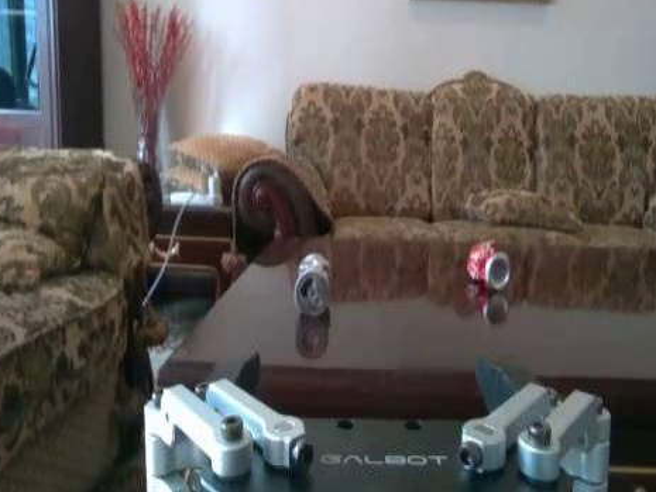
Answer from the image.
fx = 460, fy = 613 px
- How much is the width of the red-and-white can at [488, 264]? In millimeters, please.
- 86 millimeters.
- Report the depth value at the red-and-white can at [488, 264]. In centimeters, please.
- 88.6 centimeters.
